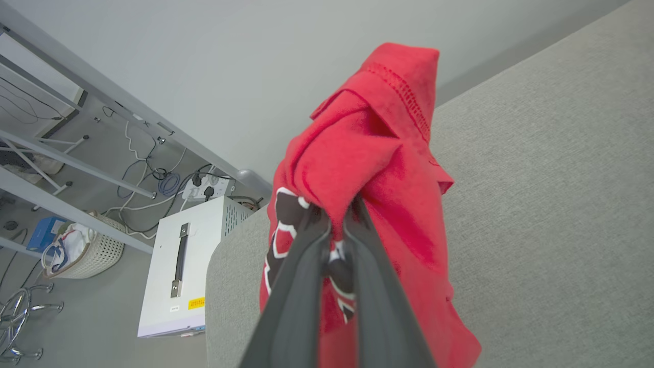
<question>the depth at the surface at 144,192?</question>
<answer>1092 mm</answer>
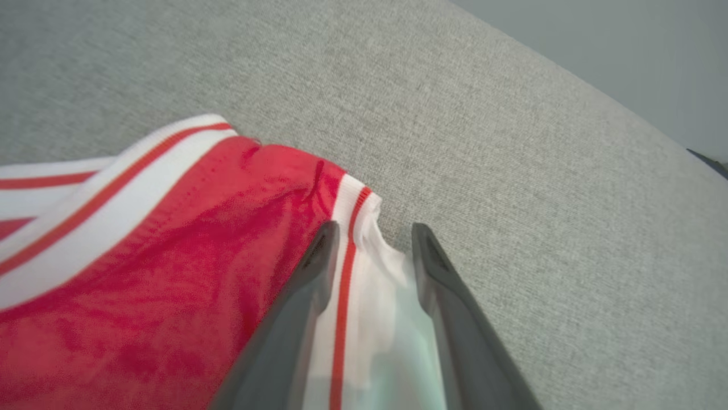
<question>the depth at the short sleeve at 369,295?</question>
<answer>103 mm</answer>
